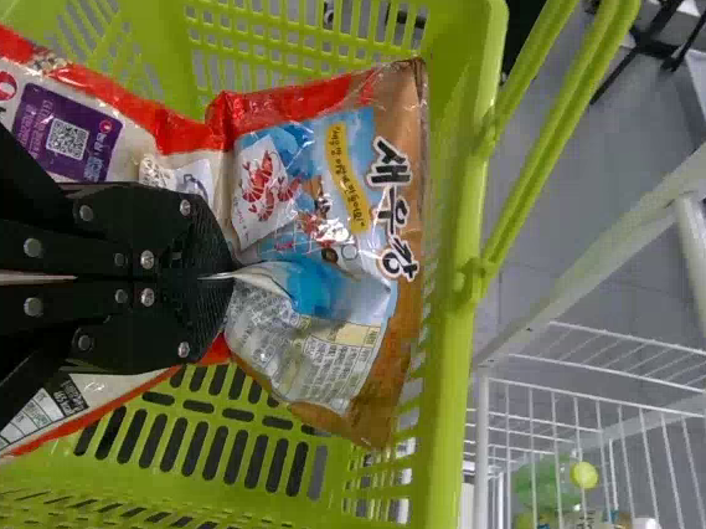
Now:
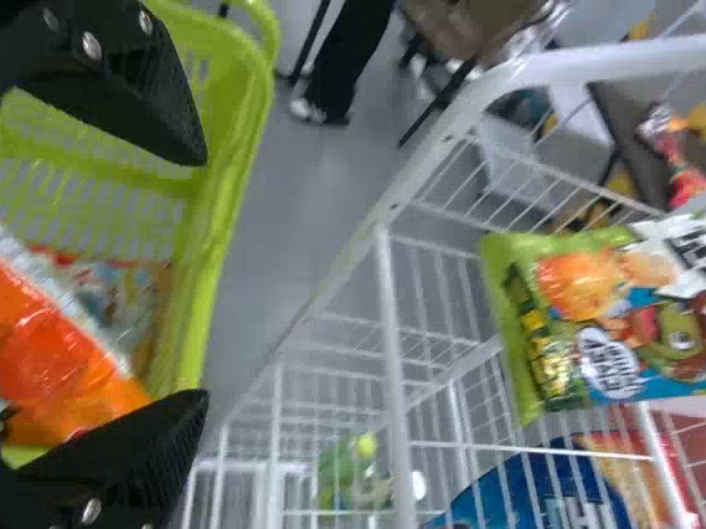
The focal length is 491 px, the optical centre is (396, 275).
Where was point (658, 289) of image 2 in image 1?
out of view
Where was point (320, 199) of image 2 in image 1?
[503, 168]
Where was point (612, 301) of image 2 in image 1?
out of view
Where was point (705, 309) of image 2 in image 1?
out of view
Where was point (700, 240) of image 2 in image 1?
out of view
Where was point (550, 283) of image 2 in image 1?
out of view
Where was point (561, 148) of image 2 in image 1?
out of view
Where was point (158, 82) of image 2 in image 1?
moved
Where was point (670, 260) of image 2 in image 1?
out of view
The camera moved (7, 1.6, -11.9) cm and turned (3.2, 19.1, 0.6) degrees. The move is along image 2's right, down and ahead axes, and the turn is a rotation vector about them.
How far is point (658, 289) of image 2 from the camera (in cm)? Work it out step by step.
Same point in image 1: out of view, so can't triangulate
Depth ~ 34.4 cm
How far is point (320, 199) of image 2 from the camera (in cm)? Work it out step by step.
Same point in image 1: (503, 168)
Lens distortion: small
Corrected for the turn = (503, 168) rotated by (-3.2, -19.1, -0.6) degrees = (336, 198)
Shift in x = 336 - 320 = 16 px
Pixels from centre = 336 - 396 = -60 px
Depth = (focal length * move right - pixels from centre * move ahead) / shift = (491 * 7 - (-60) * (-11.9)) / 16 = (3437 - 714) / 16 = 2723 / 16 = 170.2 cm
